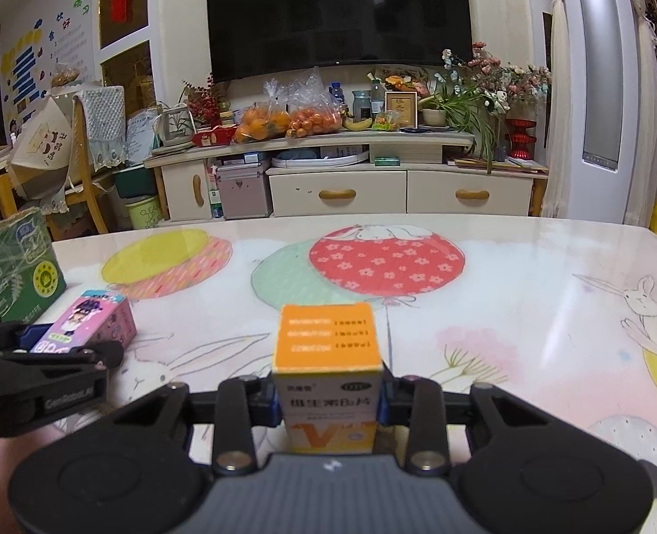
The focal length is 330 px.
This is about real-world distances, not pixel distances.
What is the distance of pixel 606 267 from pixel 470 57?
1252 mm

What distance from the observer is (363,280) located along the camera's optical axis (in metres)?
0.248

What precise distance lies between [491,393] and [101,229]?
1670mm

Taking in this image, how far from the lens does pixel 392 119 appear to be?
1104 mm

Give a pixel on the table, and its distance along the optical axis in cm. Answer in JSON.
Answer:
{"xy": [511, 286], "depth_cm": 22.3}

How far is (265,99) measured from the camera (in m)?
1.312

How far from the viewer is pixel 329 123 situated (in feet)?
3.589

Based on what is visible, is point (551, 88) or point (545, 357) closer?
point (545, 357)

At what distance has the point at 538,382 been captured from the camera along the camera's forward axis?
0.469 feet

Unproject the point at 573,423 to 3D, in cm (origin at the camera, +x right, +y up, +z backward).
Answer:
(12.2, -7.5, -11.5)

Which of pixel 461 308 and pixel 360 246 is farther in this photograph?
pixel 360 246

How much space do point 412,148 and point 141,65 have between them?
141.8 centimetres

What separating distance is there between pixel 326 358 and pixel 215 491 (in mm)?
53

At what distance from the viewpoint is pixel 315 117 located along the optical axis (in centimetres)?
107.9

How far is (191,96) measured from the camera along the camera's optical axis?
128.4 centimetres

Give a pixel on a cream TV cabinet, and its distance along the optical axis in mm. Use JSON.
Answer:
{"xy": [378, 194], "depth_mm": 1168}

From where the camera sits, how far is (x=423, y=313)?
20.7 cm

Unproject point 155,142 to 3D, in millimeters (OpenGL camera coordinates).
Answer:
(-830, 606, -1344)

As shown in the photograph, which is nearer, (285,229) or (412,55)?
(285,229)
